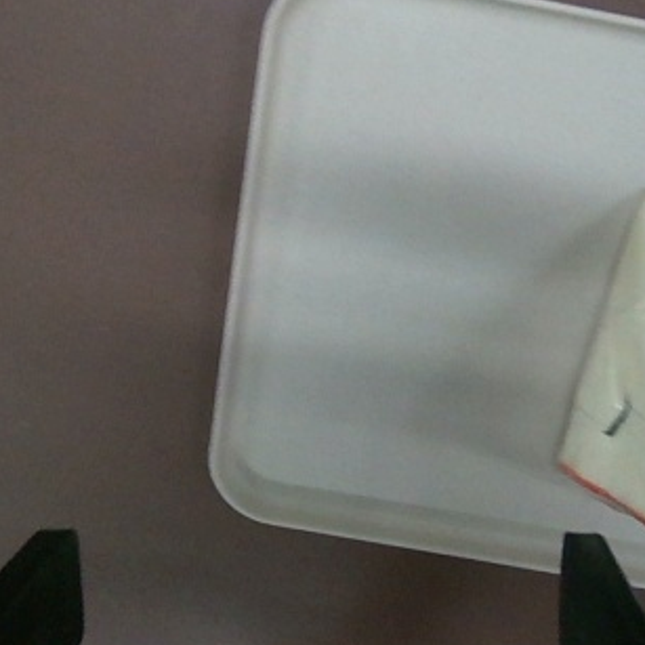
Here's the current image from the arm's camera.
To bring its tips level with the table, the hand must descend 22.2cm.
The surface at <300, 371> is 0.0cm above the table.
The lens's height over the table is 36.0cm.
